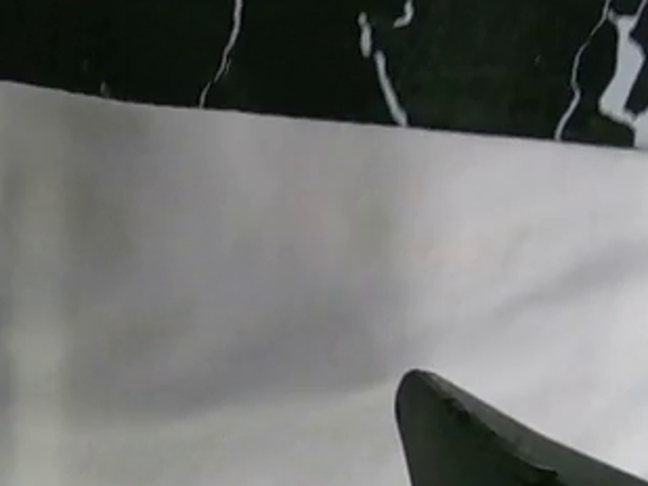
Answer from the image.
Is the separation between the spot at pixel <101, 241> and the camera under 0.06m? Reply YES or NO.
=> NO
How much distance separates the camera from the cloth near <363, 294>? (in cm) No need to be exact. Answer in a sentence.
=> In this image, the depth of the cloth near <363, 294> is roughly 16cm.
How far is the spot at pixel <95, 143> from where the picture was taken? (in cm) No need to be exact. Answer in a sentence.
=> The spot at pixel <95, 143> sits 14cm from the camera.
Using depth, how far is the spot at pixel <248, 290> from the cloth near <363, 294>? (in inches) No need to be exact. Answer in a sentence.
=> The distance separating the spot at pixel <248, 290> and the cloth near <363, 294> is roughly 1in.
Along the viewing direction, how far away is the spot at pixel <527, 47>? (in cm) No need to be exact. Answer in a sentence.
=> Along the camera's viewing axis, the spot at pixel <527, 47> is 16cm out.
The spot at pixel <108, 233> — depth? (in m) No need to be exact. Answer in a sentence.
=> Seen from the camera, the spot at pixel <108, 233> lies at a depth of 0.14m.
